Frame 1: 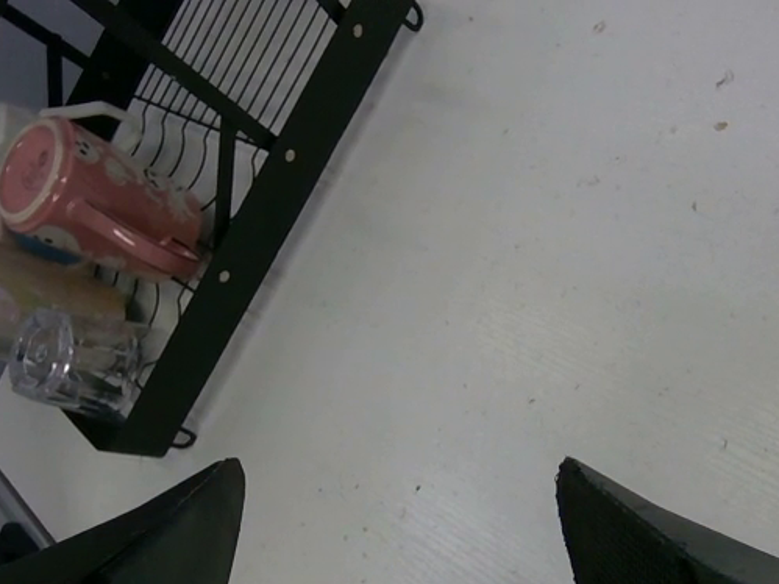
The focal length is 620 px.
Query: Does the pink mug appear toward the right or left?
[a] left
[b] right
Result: [a] left
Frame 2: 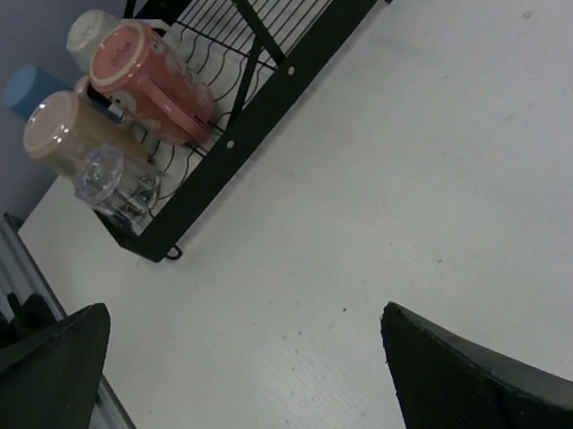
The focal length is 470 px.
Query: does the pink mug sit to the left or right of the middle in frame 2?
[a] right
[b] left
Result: [b] left
